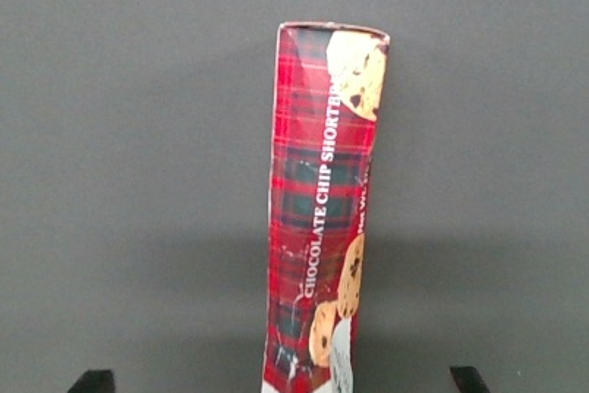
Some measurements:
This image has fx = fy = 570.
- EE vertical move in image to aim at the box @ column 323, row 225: up
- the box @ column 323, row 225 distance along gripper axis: 6.7 cm
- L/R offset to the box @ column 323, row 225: right by 1.4 cm
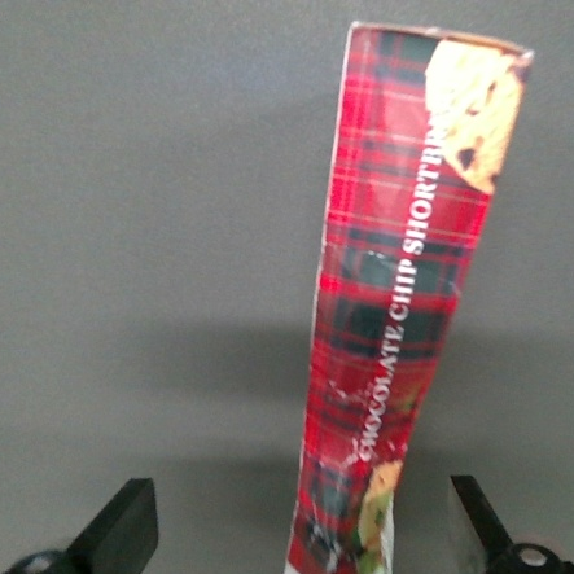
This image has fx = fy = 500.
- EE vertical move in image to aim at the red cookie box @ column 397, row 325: up
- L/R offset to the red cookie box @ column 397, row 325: right by 2.8 cm
